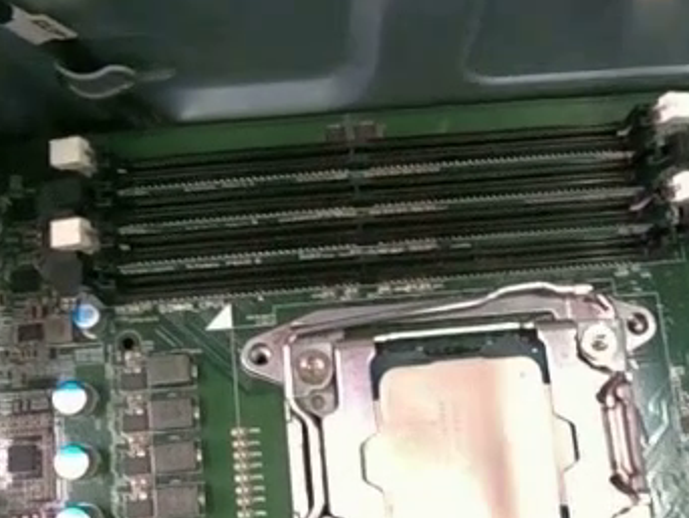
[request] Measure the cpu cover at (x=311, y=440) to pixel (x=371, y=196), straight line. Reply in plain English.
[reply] The distance is about 63 mm.
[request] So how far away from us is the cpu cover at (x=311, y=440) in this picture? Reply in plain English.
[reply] Roughly 184 mm.
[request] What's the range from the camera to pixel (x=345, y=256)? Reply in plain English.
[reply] About 202 mm.
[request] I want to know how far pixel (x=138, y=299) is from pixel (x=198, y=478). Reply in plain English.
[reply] Best guess: 46 mm.
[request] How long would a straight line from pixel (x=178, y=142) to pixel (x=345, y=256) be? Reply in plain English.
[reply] They're about 53 mm apart.
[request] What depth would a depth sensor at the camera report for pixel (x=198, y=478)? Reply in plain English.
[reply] Pixel (x=198, y=478) sits about 185 mm away.
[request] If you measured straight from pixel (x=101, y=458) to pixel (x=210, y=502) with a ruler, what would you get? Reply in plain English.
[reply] The distance is about 28 mm.
